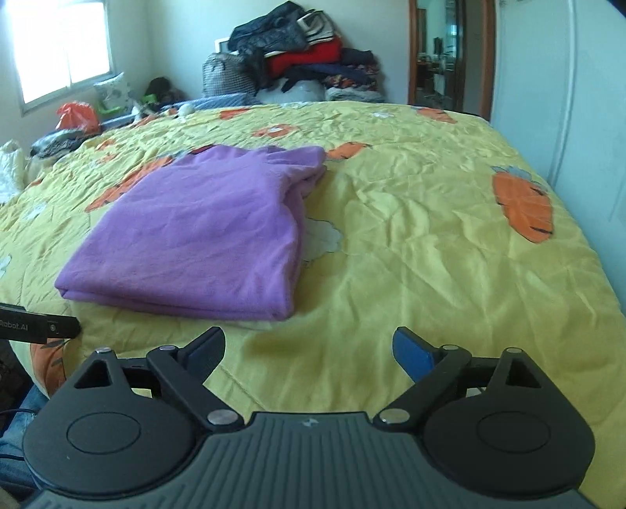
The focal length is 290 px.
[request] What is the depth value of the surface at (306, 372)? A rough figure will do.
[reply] ~158 mm.
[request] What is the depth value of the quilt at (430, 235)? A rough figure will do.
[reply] ~242 mm.
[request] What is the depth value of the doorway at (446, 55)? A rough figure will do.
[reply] ~3051 mm.
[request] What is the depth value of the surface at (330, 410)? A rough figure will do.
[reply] ~138 mm.
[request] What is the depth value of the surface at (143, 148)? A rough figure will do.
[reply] ~601 mm.
